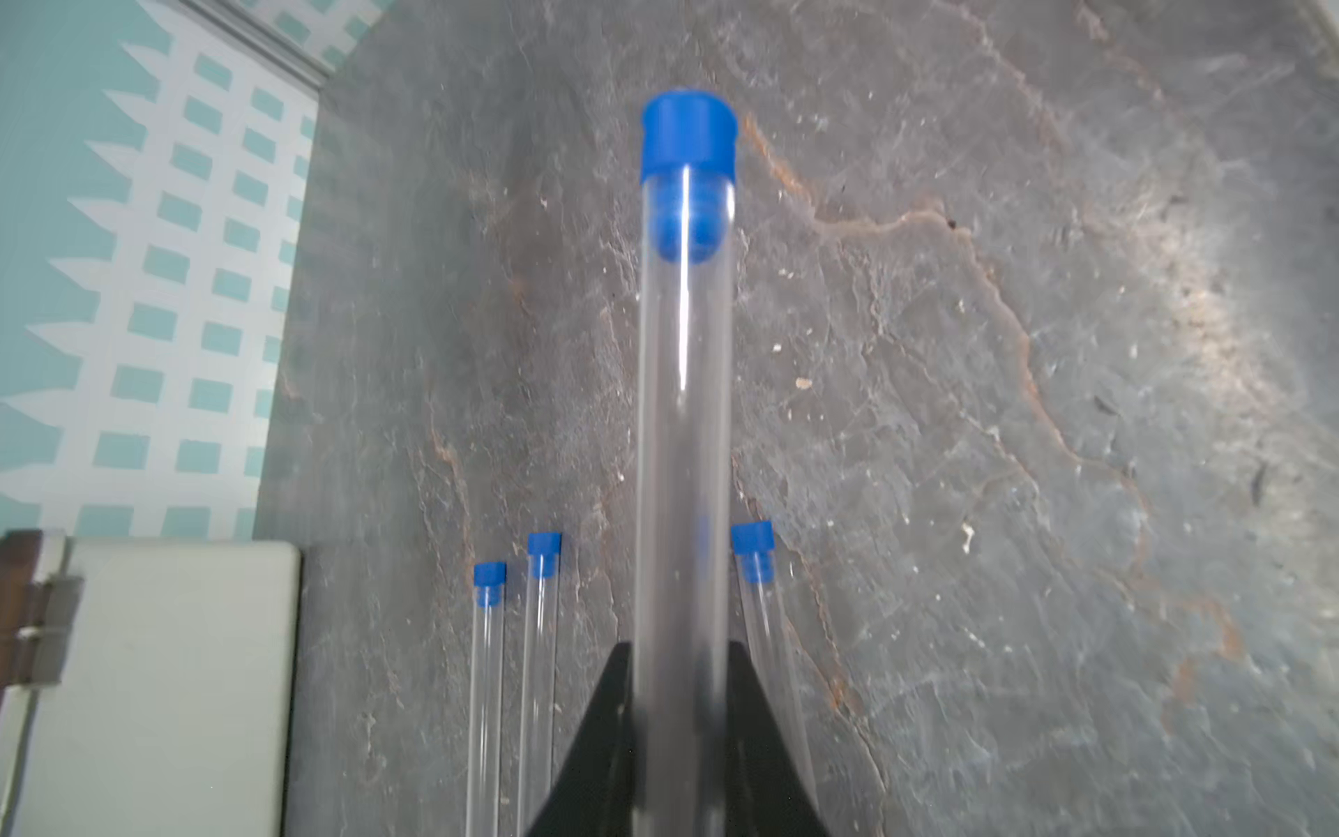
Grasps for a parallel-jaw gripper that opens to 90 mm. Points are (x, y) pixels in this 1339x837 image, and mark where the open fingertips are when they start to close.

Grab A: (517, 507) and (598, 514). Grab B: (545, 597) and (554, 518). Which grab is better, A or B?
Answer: B

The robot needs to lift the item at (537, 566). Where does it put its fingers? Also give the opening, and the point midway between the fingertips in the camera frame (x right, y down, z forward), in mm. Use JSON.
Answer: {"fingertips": [[517, 552], [589, 558]], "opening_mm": 51, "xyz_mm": [-64, 71, 238]}

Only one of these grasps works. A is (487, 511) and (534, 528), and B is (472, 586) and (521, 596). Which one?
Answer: B

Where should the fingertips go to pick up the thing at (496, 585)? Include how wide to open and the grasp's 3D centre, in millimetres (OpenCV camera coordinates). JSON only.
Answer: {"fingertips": [[469, 561], [529, 603]], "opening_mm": 55, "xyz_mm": [-98, 89, 254]}

